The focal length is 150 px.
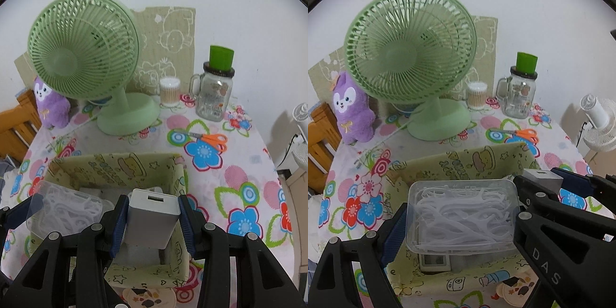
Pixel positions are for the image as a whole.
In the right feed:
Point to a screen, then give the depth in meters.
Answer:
[434, 261], 0.159 meters

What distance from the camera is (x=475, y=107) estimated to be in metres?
0.423

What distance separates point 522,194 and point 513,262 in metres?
0.074

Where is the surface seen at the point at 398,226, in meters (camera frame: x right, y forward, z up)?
(-0.042, 0.079, -0.046)

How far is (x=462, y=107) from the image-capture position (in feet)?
1.313

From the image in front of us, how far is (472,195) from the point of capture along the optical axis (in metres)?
0.118

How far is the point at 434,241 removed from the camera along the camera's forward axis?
3.78 inches

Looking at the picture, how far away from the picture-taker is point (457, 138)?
349 millimetres

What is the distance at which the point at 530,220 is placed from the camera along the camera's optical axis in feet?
0.192

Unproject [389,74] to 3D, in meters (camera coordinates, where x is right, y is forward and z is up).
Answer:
(-0.107, 0.175, 0.122)

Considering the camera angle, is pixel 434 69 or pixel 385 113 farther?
pixel 385 113

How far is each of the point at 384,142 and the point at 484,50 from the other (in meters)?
0.394

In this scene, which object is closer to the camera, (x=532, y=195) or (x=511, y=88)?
(x=532, y=195)

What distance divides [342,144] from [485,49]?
54.9 centimetres

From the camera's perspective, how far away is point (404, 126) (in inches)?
15.32

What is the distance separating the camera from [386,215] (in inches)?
5.33

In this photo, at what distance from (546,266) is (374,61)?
0.269 m

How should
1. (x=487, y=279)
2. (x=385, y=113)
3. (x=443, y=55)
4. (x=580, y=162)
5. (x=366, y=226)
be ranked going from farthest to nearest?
(x=385, y=113) → (x=580, y=162) → (x=366, y=226) → (x=443, y=55) → (x=487, y=279)

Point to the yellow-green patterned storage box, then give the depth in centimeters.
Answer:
(460, 161), 19.8 centimeters
